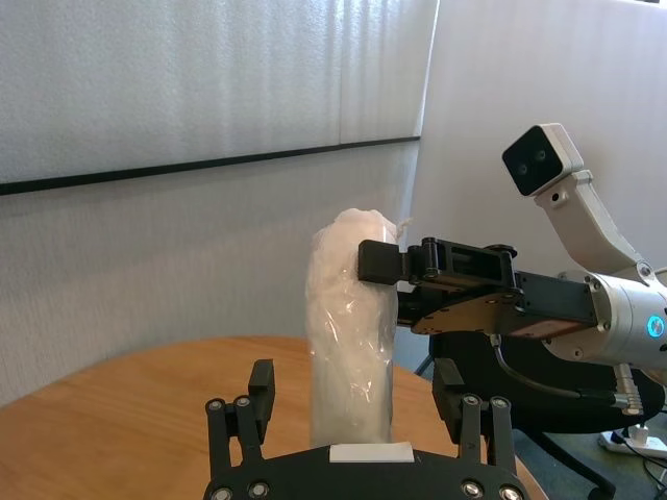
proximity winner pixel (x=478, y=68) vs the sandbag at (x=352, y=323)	The sandbag at (x=352, y=323).
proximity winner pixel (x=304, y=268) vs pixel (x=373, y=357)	Pixel (x=373, y=357).
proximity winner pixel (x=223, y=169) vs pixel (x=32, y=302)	Pixel (x=32, y=302).
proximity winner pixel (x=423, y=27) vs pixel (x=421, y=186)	Pixel (x=423, y=27).
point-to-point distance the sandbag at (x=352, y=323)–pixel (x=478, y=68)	46 inches.
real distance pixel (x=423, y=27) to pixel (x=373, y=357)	46 inches.
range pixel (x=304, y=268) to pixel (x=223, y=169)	13 inches.
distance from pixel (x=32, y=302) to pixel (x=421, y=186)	42 inches.
